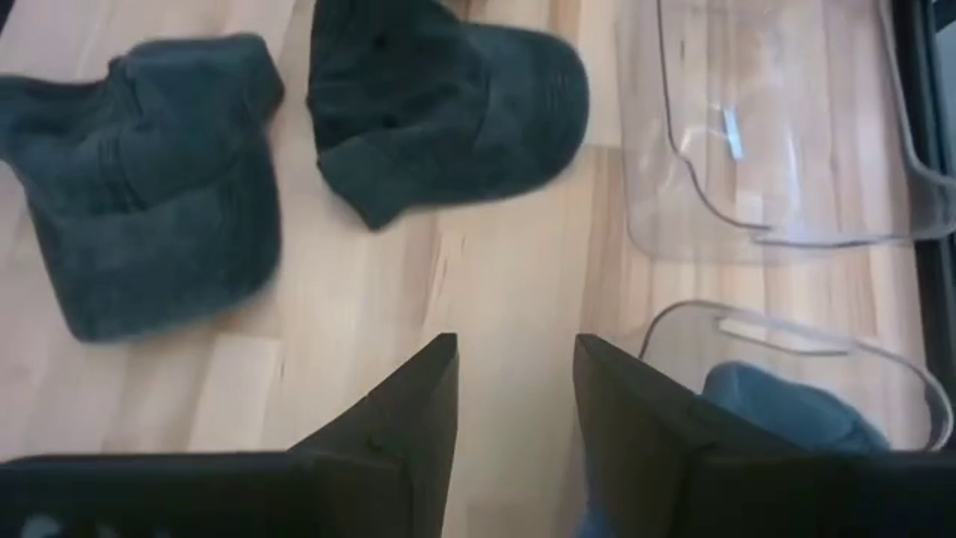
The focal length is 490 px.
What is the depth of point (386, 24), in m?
0.33
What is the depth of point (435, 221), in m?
0.35
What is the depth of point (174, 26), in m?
0.37
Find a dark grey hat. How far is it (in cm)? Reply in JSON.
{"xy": [135, 150], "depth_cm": 27.7}
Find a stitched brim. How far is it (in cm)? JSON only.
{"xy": [154, 268], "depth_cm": 28.3}
